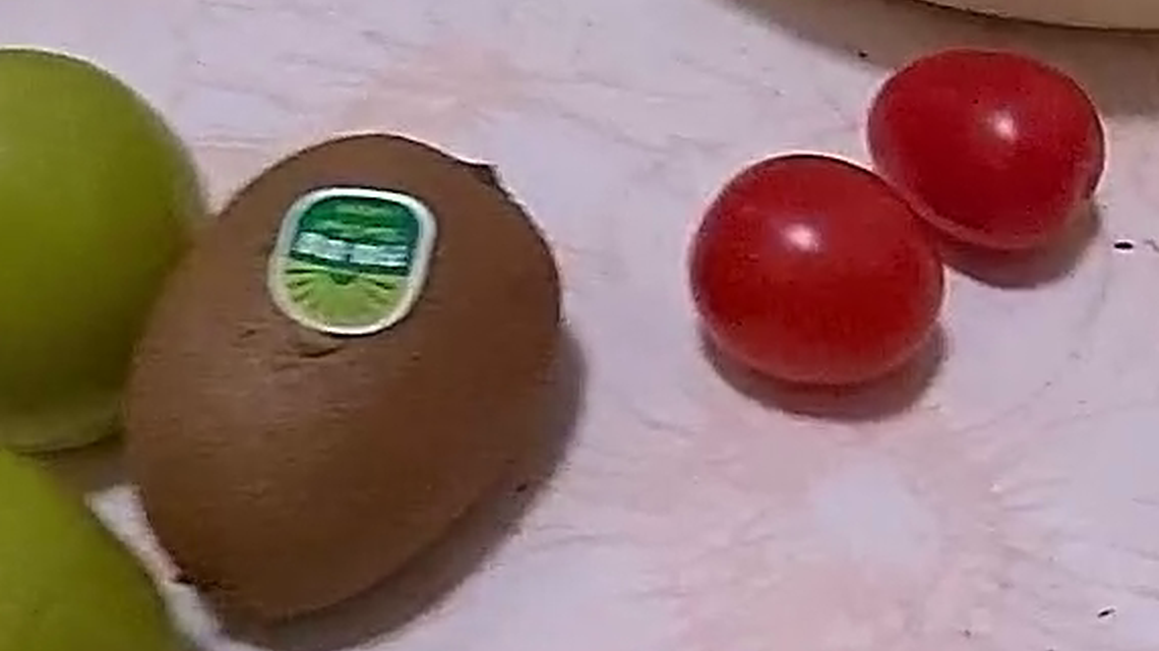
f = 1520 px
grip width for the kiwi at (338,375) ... 0.060 m
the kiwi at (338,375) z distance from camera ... 0.170 m
